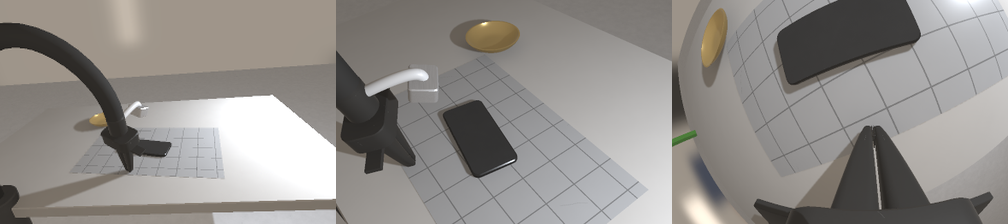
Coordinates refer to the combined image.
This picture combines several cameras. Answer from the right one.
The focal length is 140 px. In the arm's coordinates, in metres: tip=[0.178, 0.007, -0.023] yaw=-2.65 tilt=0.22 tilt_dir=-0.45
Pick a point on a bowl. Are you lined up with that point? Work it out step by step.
Bowl: at (717, 38)
Going straight down, the gripper lands at: (872, 130)
Error right in the picture ≈ -0.297 m
Error up in the picture ≈ 0.159 m
Picture right, in the arm's axes = (cos(yaw), sin(yaw)) = (cos(-2.65), sin(-2.65)) = (-0.882, -0.472)
Picture up, in the arm's axes = (-sin(yaw), cos(yaw)) = (0.472, -0.882)
Move = error right · picture right + error up · picture up = -0.297 · (-0.882, -0.472) + 0.159 · (0.472, -0.882) = (0.337, 0.000) m
Target = tip + move = (0.178, 0.007) + (0.337, 0.000) = (0.515, 0.007) m
Distance to move = √(0.337² + 0.000²) = 0.337 m
Lined up (within 0.02 m)? 0.337 ≥ 0.02, so no
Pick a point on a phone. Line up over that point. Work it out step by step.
Phone: at (846, 32)
Going straight down, the gripper lands at: (872, 130)
Error right in the picture ≈ -0.025 m
Error up in the picture ≈ 0.098 m
Picture right, in the arm's axes = (cos(yaw), sin(yaw)) = (cos(-2.65), sin(-2.65)) = (-0.882, -0.472)
Picture up, in the arm's axes = (-sin(yaw), cos(yaw)) = (0.472, -0.882)
Move = error right · picture right + error up · picture up = -0.025 · (-0.882, -0.472) + 0.098 · (0.472, -0.882) = (0.068, -0.075) m
Target = tip + move = (0.178, 0.007) + (0.068, -0.075) = (0.246, -0.068) m
Distance to move = √(0.068² + (-0.075)²) = 0.101 m
Lined up before moving (within 0.02 m)? 0.101 ≥ 0.02, so no
